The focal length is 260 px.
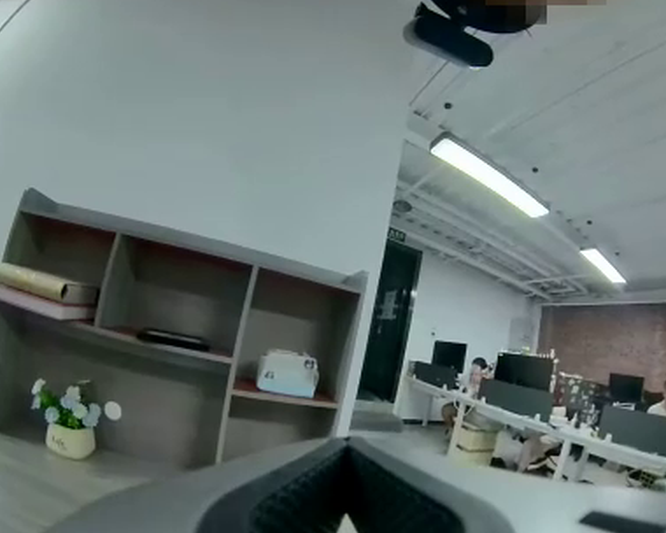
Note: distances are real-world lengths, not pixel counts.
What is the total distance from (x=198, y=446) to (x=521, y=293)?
17.273 ft

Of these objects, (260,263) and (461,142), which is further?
(461,142)

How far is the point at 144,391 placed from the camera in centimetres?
51.9

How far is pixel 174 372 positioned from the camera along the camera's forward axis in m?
0.549

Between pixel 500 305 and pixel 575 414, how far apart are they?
2908 mm

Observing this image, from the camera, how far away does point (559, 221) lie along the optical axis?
2.363 m

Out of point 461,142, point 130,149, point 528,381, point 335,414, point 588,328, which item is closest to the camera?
point 335,414

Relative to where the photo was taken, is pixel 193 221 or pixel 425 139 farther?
pixel 425 139

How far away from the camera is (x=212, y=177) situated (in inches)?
25.86

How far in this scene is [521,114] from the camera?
153.5 centimetres

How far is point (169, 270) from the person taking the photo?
590 millimetres

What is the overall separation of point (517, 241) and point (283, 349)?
3.488m

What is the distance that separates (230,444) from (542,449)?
264.9 centimetres

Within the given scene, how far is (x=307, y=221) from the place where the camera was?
717mm

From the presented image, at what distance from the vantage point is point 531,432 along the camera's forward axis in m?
1.639

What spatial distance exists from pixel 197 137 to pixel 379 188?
0.540 metres

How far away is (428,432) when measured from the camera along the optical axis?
2948 millimetres

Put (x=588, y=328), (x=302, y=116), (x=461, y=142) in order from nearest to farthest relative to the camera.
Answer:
(x=302, y=116) < (x=461, y=142) < (x=588, y=328)

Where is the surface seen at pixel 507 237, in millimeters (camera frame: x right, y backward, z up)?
(2149, -2951, 423)

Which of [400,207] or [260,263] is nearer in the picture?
[260,263]

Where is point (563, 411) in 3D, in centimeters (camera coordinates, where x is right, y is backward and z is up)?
(177.8, -141.5, -103.3)

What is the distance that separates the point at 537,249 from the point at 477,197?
1.471 meters

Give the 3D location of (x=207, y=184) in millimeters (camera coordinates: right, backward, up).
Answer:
(-319, -650, 217)
